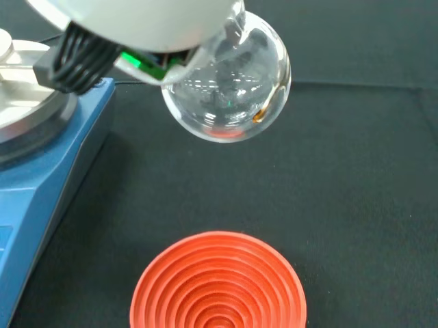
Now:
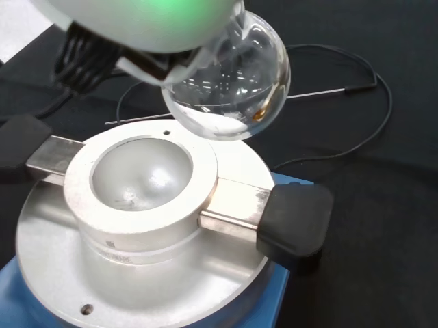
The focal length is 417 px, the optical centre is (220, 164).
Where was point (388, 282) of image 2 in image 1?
[178, 147]
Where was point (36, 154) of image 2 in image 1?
out of view
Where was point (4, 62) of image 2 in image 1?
out of view
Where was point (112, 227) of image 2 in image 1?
out of view
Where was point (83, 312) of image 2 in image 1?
out of view
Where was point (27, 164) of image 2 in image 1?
out of view
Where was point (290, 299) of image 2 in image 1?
[107, 167]
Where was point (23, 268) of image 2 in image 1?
out of view
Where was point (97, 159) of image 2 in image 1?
out of view
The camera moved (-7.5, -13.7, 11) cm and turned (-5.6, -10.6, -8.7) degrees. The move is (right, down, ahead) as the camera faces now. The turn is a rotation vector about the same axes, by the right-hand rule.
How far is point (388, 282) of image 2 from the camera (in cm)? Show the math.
Same point in image 1: (178, 147)
Lens distortion: small
With the camera's turn undone = (178, 147) rotated by (5.6, 10.6, 8.7) degrees = (261, 106)
Parallax in y = 106 − 282 = -176 px
Pixels from centre = 106 − 164 = -58 px
Depth = (focal length × move down − pixels from centre × move ahead) / parallax = (417 × (-13.7) − (-58) × 11) / (-176) = (-5712.9 − (-638)) / (-176) = -5074.9 / (-176) = 28.8 cm
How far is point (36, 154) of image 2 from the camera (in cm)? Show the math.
Same point in image 1: out of view, so can't triangulate
Estimated depth ≈ 22.7 cm
